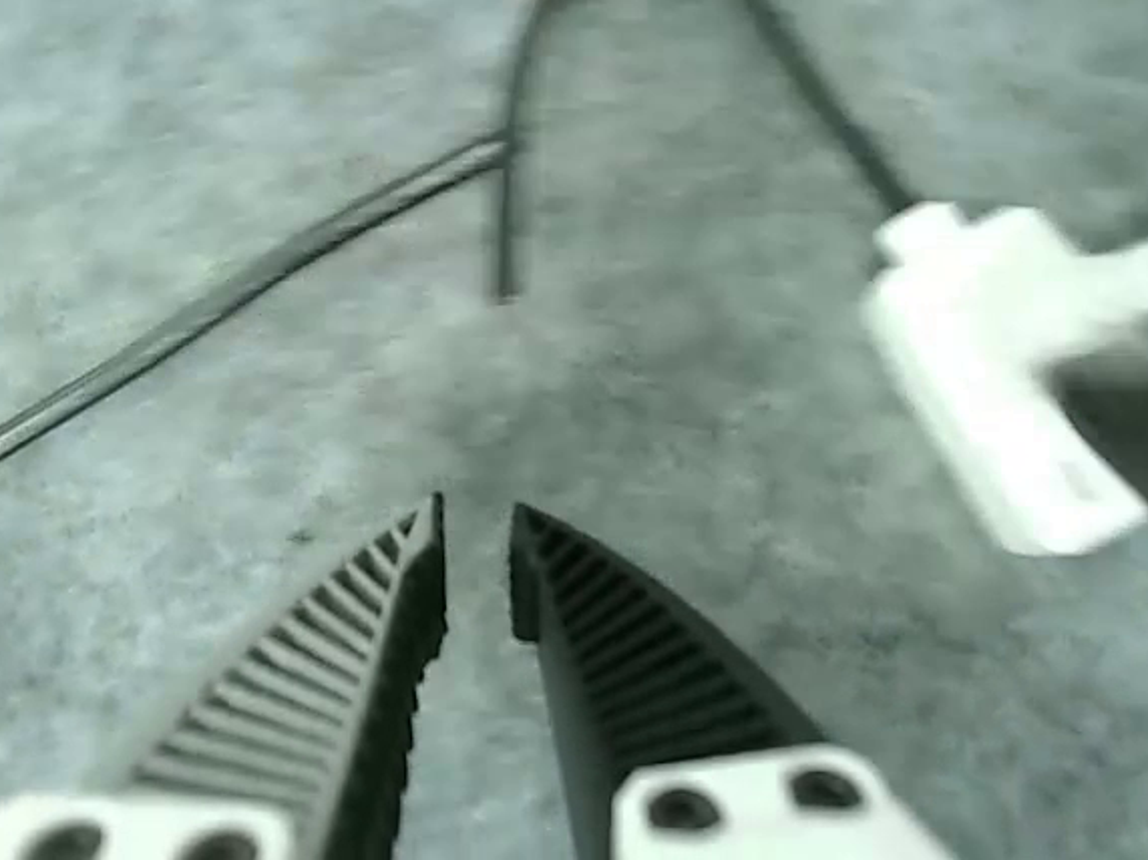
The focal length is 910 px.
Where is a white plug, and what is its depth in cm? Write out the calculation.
Location: (990, 302)
Opposite edges: (993, 533), (1042, 213)
Apparent size = sqrt((1042 - 993)^2 + (533 - 213)^2) = 324 px
Actual size ≈ 5.1 cm
Depth = focal length * actual size / apparent size = 910 * 5.1 / 324 = 14.3 cm
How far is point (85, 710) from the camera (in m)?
0.157
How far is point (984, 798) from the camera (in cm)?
14.4
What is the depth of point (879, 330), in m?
0.155
